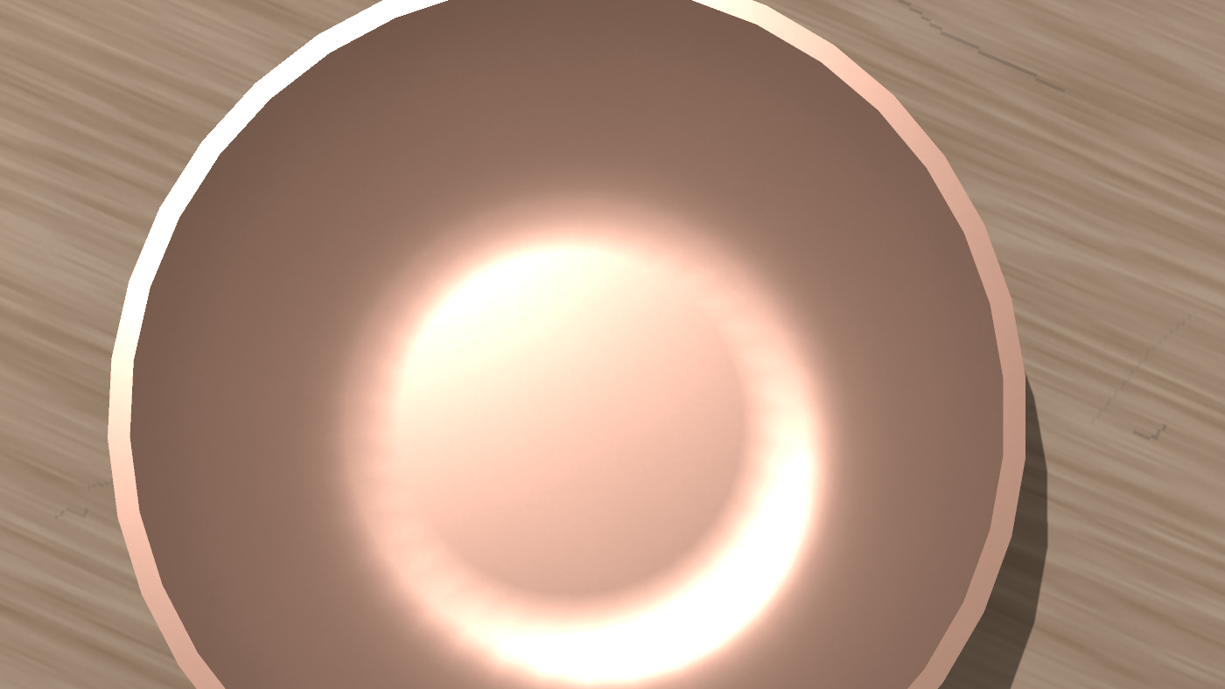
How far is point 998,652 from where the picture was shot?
1.022 feet

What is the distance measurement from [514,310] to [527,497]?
2.7 cm

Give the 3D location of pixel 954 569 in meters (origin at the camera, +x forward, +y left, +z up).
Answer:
(0.291, -0.046, -0.030)

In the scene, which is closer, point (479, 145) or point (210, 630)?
point (210, 630)

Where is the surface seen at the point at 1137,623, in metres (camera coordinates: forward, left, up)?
(0.312, -0.076, -0.040)

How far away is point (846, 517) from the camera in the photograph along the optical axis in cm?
30.6

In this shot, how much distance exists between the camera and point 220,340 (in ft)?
0.99

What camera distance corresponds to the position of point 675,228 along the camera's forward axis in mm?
315

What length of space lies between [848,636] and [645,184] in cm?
7.2

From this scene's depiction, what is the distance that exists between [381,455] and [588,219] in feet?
0.15

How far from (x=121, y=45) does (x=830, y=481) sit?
0.12 metres

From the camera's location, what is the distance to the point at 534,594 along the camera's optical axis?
0.31 m

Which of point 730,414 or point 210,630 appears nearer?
point 210,630

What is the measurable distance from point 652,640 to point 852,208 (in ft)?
0.22

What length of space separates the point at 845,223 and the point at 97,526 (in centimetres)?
11.7

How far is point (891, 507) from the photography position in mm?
303

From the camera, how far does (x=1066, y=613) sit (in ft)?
1.02

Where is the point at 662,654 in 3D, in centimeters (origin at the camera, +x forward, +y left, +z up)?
(30.7, -0.7, -4.4)

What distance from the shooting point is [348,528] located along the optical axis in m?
0.31

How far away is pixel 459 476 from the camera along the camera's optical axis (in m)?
0.31
